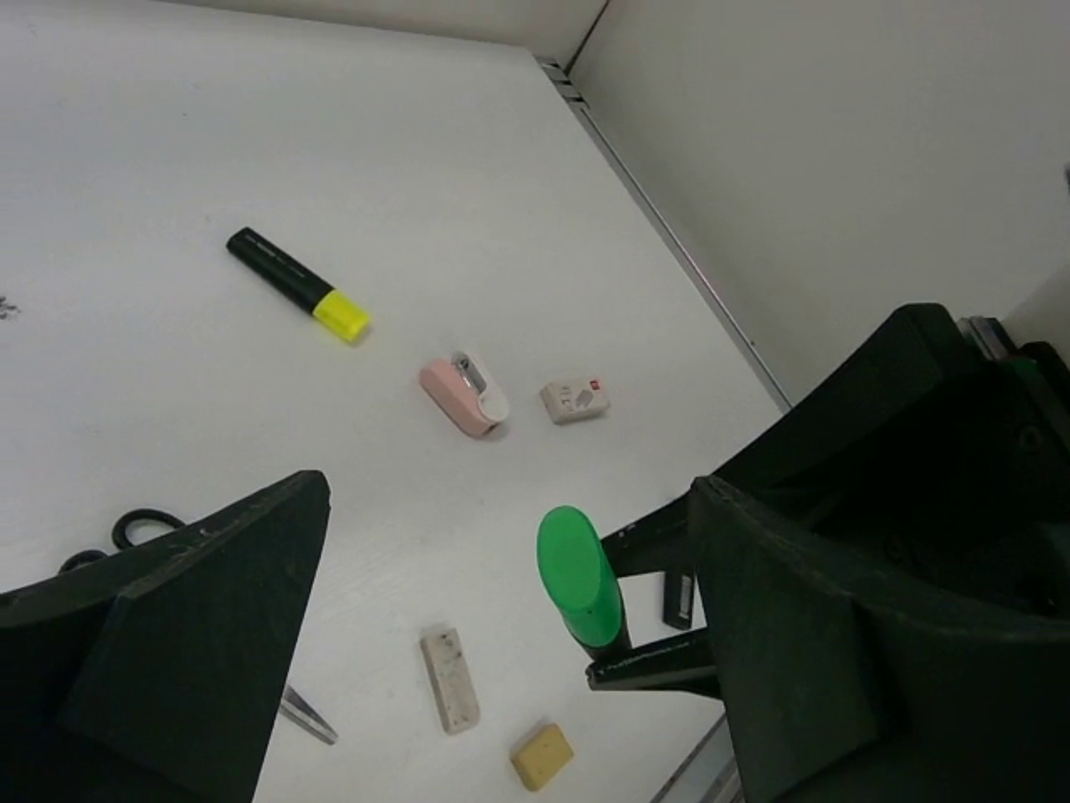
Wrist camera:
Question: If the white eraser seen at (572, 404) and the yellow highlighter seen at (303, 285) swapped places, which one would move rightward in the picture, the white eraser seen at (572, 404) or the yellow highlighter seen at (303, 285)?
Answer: the yellow highlighter

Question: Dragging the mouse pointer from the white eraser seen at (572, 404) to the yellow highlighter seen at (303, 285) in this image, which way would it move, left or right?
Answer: left

